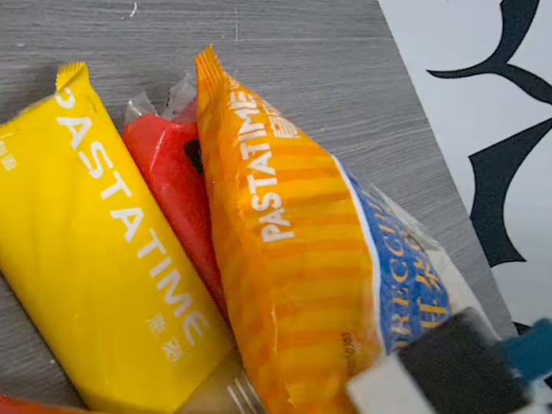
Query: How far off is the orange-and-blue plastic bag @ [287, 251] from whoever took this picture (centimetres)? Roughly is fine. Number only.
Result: 23
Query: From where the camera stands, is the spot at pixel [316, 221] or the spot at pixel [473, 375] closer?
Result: spot at pixel [473, 375]
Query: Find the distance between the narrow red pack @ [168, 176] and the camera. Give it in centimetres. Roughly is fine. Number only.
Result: 26
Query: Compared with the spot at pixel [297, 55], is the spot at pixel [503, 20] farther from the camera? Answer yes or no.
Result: yes
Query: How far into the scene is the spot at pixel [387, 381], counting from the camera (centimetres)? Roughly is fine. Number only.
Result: 18
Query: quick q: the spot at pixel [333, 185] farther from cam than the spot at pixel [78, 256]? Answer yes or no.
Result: yes
